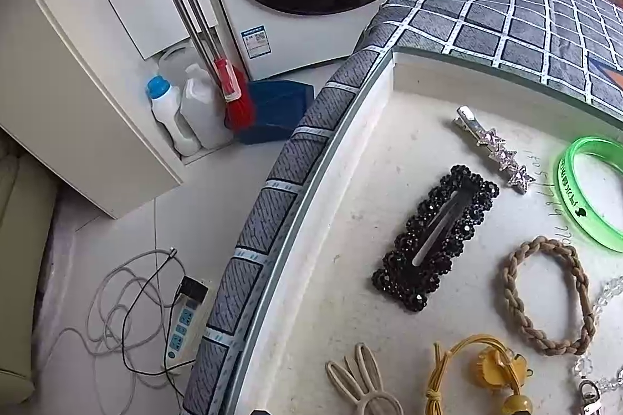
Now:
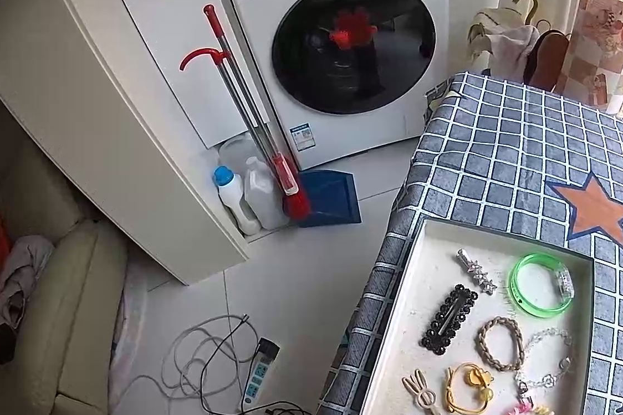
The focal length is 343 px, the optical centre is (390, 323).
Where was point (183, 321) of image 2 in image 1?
[109, 260]
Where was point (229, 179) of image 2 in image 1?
[164, 90]
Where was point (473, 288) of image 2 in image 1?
[488, 176]
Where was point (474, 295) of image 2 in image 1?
[492, 188]
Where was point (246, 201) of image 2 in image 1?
[182, 115]
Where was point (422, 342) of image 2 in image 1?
[374, 281]
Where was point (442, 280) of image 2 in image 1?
[423, 158]
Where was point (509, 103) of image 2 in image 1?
out of view
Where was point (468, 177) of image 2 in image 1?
[470, 27]
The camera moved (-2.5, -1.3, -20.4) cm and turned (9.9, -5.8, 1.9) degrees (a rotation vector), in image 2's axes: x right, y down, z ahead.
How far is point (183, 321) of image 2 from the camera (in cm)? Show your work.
Same point in image 1: (109, 260)
Lens distortion: too large to triangulate
Depth ≈ 104.8 cm
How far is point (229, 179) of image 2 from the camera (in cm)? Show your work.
Same point in image 1: (164, 90)
Lens distortion: too large to triangulate
Depth ≈ 95.1 cm
